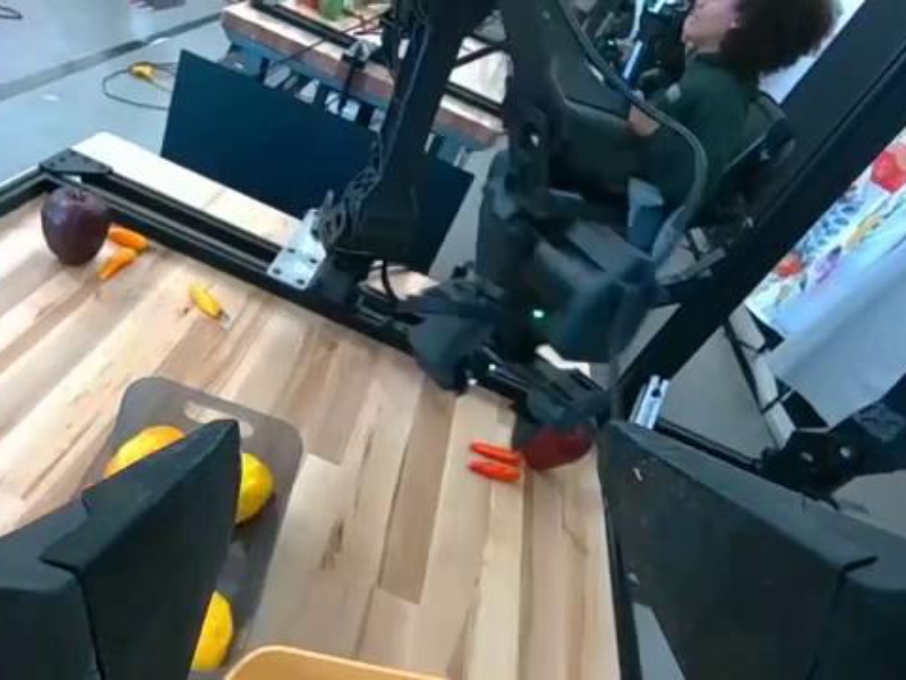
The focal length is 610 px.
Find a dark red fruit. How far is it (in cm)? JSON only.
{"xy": [76, 220], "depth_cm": 61.1}
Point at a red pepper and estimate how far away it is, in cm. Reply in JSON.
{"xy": [495, 471], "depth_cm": 63.3}
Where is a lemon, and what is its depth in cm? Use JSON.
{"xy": [257, 475], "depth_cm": 47.9}
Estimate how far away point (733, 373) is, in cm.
313.0
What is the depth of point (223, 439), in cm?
9.6
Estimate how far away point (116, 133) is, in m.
2.687
